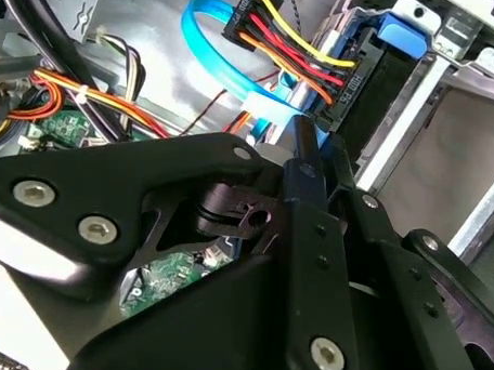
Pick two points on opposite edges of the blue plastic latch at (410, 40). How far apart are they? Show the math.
Physical size ≈ 1.8 cm
Opposite edges: (381, 24), (426, 50)
Apparent size = √((426 − 381)² + (50 − 24)²) = 52 px
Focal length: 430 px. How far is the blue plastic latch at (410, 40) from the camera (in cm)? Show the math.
Depth = focal length × physical size ÷ apparent size = 430 × 1.8 ÷ 52 = 14.9 cm
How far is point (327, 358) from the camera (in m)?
0.064
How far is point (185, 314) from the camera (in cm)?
6.9
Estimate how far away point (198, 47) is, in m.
0.171
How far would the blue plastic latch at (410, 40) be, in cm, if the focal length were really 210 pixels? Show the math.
Depth = focal length × physical size ÷ apparent size = 210 × 1.8 ÷ 52 = 7.3 cm
